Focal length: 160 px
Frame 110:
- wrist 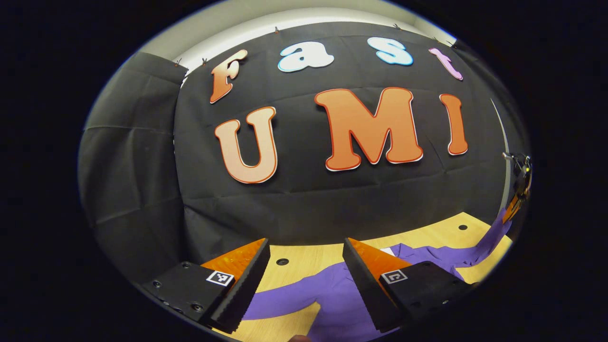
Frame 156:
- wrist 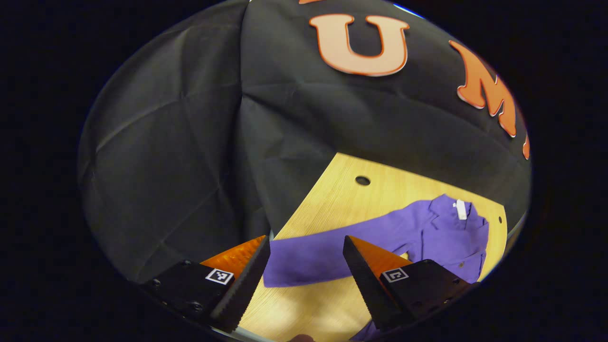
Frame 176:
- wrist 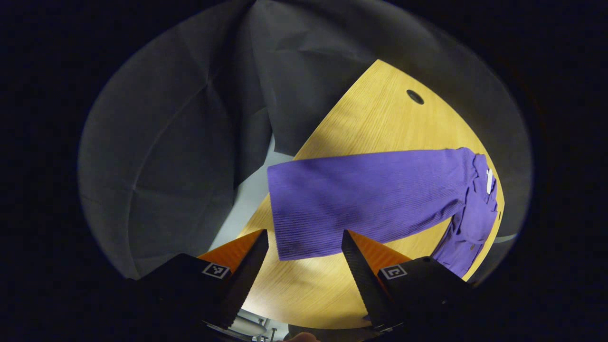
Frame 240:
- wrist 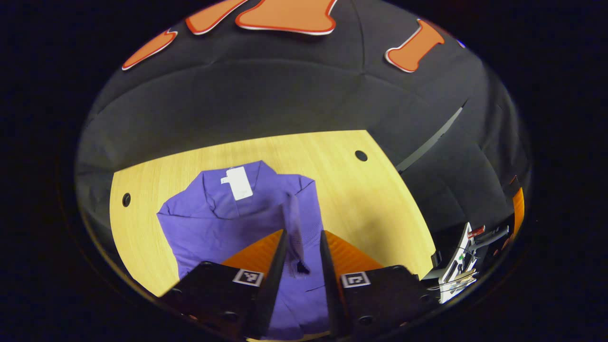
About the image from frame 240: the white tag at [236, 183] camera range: 0.392 m
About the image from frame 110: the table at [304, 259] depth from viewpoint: 0.571 m
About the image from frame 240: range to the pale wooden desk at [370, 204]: 0.456 m
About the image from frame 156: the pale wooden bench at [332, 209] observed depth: 0.412 m
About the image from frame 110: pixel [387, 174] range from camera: 0.513 m
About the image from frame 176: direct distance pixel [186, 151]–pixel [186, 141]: 0.030 m
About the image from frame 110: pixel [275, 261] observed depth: 0.575 m
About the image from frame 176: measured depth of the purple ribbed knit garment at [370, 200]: 0.184 m
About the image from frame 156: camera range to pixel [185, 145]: 0.373 m
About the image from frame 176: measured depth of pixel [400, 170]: 0.199 m
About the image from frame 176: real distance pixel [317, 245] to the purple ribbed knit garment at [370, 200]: 0.095 m
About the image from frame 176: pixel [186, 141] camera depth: 0.291 m
